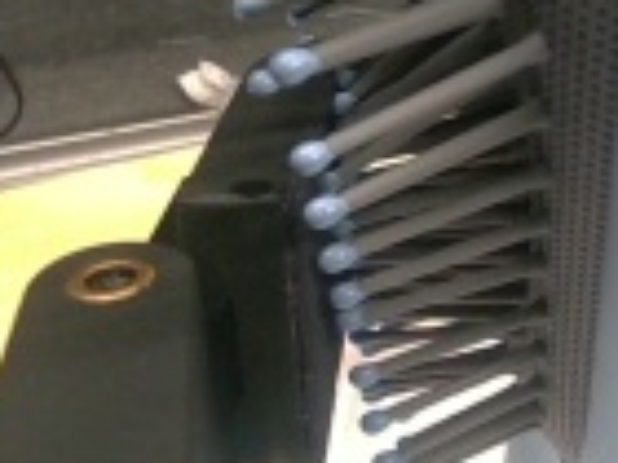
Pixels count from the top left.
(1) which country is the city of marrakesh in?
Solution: morocco
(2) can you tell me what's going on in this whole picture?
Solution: it's a blurry close-up of a brush on the right, with long grey bristles that have rounded bluish tips. on the left there are black parts, one with a brass-coloured ring set in it. behind them there's a yellow surface and a dark grey area with a small whitish thing on it.
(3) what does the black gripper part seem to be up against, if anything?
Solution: it looks like it's up against the bristles of a brush.
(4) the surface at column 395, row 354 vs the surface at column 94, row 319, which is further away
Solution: Between the surface at column 395, row 354 and the surface at column 94, row 319, the more distant from the lens is the surface at column 395, row 354.
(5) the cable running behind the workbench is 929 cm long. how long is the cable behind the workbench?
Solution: the cable behind the workbench is 929 cm long.
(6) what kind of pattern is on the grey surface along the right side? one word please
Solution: dotted
